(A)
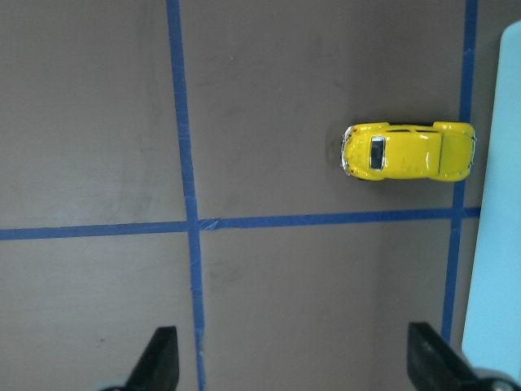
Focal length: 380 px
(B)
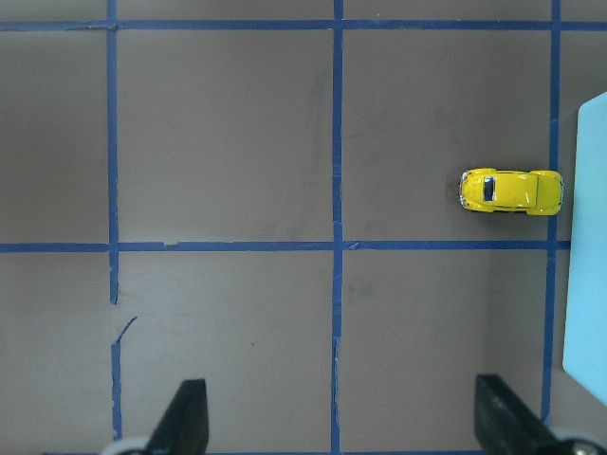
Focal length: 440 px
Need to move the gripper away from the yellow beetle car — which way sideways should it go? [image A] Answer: left
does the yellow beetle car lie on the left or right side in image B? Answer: right
